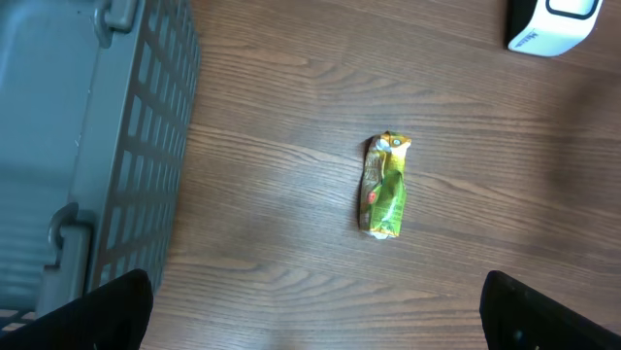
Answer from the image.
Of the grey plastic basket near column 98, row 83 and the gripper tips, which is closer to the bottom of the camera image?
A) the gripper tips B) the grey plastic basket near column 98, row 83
A
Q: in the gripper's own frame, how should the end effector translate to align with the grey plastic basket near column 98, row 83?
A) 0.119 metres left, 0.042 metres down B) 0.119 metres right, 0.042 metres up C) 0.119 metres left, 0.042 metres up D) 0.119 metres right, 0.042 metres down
C
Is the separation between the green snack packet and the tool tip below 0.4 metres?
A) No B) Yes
B
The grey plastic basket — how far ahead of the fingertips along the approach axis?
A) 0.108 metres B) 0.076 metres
A
